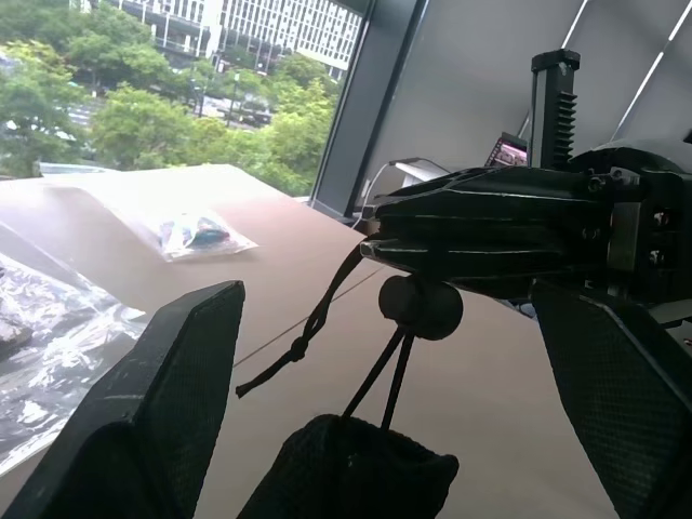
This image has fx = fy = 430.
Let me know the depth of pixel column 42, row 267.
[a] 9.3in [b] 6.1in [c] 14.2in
[c]
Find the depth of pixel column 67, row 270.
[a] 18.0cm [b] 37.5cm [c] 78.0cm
[b]
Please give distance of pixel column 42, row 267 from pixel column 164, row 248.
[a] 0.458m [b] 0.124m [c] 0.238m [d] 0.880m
[b]
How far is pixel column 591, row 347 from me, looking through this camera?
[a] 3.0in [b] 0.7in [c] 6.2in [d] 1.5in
[a]
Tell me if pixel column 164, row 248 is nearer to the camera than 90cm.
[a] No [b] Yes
[b]
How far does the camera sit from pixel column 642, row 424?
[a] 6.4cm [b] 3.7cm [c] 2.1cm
[a]
